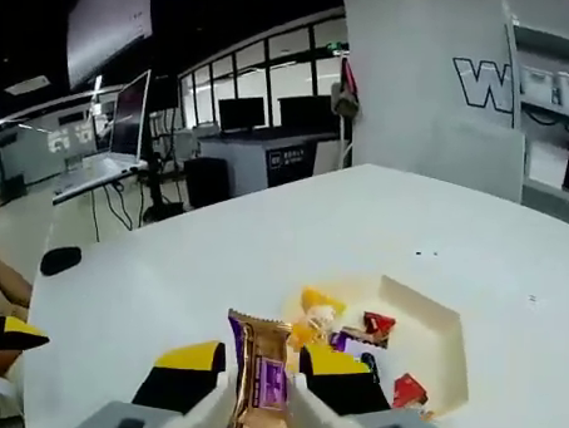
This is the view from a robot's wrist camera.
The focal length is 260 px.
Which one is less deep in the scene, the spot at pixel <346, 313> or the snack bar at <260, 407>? snack bar at <260, 407>
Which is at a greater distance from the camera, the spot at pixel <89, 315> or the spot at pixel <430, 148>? spot at pixel <430, 148>
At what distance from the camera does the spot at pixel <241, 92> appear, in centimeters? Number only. 450.0
